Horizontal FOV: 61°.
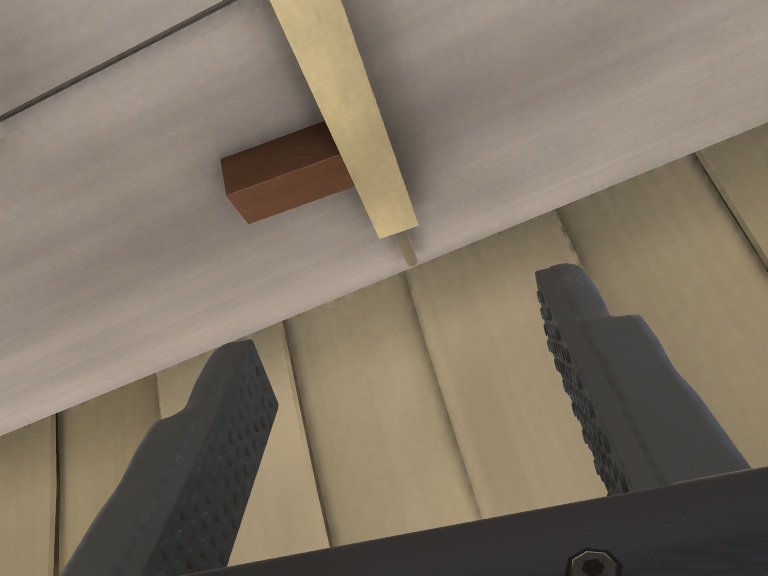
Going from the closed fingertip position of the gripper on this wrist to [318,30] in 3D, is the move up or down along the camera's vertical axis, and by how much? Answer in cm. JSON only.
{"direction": "up", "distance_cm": 8.6}

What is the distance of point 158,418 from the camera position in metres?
0.405

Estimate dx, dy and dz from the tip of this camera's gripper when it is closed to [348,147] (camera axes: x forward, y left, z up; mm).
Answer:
(75, 16, 62)

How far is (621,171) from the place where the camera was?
12.59 inches

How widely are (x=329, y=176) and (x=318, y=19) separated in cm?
6.7

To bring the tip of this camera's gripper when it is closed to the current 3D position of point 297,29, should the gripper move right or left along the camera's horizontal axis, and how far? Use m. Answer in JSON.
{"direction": "left", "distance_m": 0.028}

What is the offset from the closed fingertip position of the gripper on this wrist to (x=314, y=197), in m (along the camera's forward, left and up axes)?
(0.094, 0.030, 0.047)

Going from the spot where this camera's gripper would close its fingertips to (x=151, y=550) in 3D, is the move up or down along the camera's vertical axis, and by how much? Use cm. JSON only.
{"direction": "down", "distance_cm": 2.6}

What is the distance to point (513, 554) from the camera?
0.199 feet

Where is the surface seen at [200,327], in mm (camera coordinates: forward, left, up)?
(347, 97, -21)

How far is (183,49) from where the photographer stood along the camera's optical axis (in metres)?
0.202

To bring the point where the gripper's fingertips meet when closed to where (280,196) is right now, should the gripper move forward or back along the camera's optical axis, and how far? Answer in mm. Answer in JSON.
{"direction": "forward", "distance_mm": 89}

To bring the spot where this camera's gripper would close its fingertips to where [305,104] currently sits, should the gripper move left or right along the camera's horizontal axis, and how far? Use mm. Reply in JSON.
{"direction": "left", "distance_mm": 32}

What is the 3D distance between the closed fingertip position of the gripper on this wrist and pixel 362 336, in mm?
226

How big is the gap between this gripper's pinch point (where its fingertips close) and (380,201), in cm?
11.7

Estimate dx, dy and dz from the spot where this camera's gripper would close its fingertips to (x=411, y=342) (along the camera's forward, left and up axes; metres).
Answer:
(0.213, -0.012, -0.018)

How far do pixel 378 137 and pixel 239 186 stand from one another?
53mm

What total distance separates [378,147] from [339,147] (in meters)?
0.015

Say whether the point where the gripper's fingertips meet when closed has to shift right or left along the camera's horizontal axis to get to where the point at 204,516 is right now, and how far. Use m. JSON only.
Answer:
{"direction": "left", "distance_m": 0.034}

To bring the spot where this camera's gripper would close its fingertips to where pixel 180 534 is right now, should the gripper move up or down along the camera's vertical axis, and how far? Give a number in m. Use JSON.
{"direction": "down", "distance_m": 0.026}
